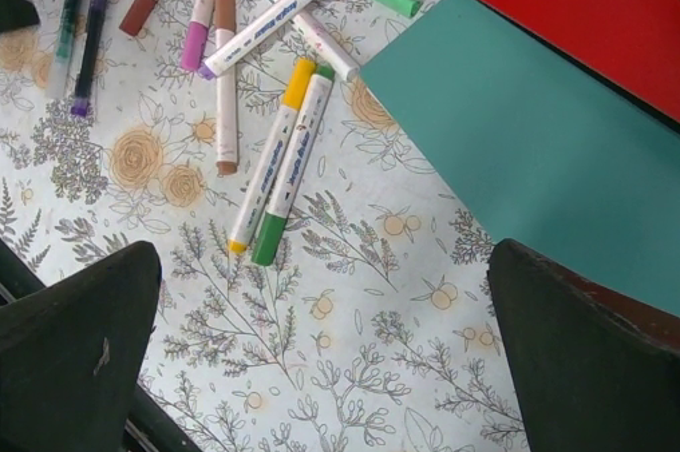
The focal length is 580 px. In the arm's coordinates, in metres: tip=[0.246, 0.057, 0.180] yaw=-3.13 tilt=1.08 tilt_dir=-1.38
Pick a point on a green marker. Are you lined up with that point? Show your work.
Green marker: pixel (291, 171)
Spot straight below the gripper: (429, 270)
Error right in the image ≈ -0.076 m
Error up in the image ≈ 0.058 m
Image right, in the arm's axes = (cos(yaw), sin(yaw)) = (cos(-3.13), sin(-3.13)) = (-1.000, -0.012)
Image up, in the arm's axes = (-sin(yaw), cos(yaw)) = (0.012, -1.000)
Move = error right · image right + error up · image up = -0.076 · (-1.000, -0.012) + 0.058 · (0.012, -1.000) = (0.077, -0.057) m
Target = tip + move = (0.246, 0.057) + (0.077, -0.057) = (0.323, 0.000) m
Distance to move = √(0.077² + (-0.057)²) = 0.096 m
Lined up (within 0.02 m)? 0.096 ≥ 0.02, so no
